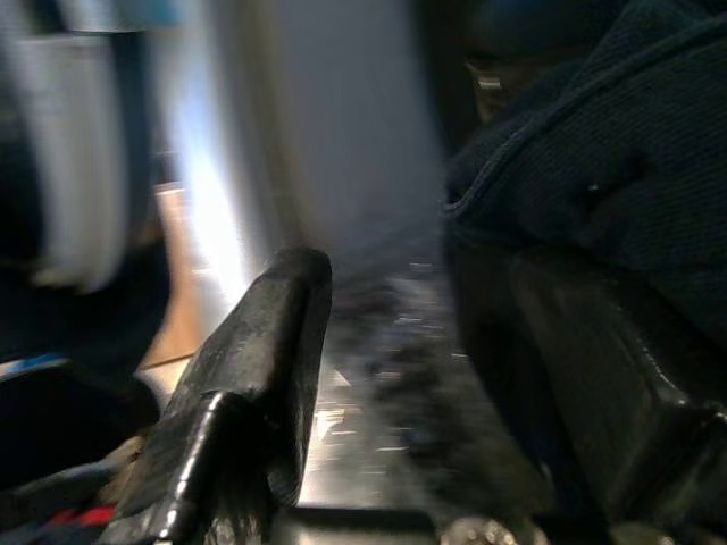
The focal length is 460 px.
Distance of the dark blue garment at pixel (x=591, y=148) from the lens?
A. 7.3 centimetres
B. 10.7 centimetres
A.
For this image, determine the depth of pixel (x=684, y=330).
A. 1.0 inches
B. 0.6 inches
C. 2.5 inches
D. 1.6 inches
C.
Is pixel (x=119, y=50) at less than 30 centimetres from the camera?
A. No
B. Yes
B.
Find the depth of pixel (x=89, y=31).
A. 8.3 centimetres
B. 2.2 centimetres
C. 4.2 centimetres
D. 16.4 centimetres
D.
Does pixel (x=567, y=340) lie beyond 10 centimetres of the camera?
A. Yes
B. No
B.
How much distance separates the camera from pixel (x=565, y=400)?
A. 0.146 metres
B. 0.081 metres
B.
